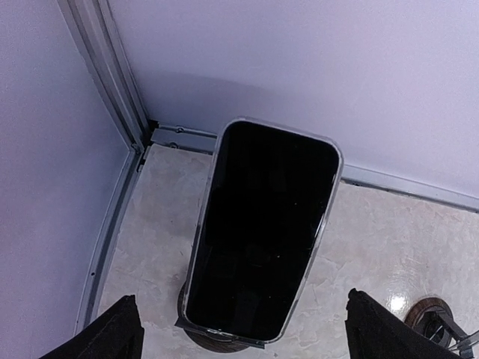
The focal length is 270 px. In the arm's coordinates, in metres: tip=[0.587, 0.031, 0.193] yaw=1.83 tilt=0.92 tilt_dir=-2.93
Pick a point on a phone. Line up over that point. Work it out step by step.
Phone: at (273, 182)
Spot straight below the gripper: (235, 307)
Offset right in the image ≈ 0.019 m
Offset up in the image ≈ 0.069 m
Image right, in the arm's axes = (cos(yaw), sin(yaw)) = (cos(1.83), sin(1.83)) = (-0.256, 0.967)
Image up, in the arm's axes = (-sin(yaw), cos(yaw)) = (-0.967, -0.256)
Move = offset right × image right + offset up × image up = 0.019 × (-0.256, 0.967) + 0.069 × (-0.967, -0.256) = (-0.072, 0.001) m
Target = tip + move = (0.587, 0.031) + (-0.072, 0.001) = (0.515, 0.032) m
Distance to move = √((-0.072)² + 0.001²) = 0.072 m
Lined up already (within 0.02 m)? 0.072 ≥ 0.02, so no
